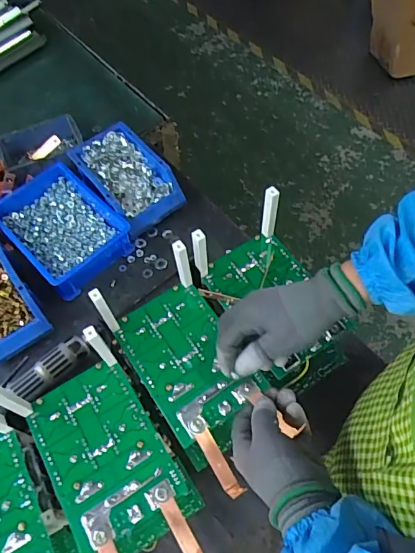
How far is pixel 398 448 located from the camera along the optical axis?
1.277 ft

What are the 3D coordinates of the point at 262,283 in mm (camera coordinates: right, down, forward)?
(67, 9, 538)

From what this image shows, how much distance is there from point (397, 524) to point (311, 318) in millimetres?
180

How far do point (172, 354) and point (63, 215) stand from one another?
0.37 metres

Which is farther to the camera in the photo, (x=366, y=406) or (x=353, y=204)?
(x=353, y=204)

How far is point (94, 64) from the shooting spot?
0.93 metres

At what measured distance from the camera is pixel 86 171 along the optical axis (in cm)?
71.7

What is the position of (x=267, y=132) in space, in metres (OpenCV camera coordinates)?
(0.239, -0.576, 1.768)

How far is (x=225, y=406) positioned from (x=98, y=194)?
0.40 metres

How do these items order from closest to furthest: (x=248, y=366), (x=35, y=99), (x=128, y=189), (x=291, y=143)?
(x=248, y=366), (x=128, y=189), (x=35, y=99), (x=291, y=143)

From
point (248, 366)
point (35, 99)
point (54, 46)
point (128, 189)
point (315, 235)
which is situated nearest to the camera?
point (248, 366)

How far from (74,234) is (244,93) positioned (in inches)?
55.40

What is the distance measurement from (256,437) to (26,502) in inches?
9.17

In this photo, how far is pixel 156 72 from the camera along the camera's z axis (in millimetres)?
1945

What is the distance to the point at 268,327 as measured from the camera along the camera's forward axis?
0.43 meters

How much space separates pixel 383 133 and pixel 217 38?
86.3cm

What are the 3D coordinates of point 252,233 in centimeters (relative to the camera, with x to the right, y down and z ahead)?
(16.5, -15.8, 162.1)

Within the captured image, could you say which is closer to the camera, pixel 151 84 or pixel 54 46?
pixel 54 46

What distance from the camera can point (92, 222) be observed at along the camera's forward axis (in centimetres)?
73.4

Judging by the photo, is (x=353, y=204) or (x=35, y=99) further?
(x=353, y=204)

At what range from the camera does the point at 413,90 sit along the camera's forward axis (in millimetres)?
1829

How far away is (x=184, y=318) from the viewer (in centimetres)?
52.2

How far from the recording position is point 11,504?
432 millimetres
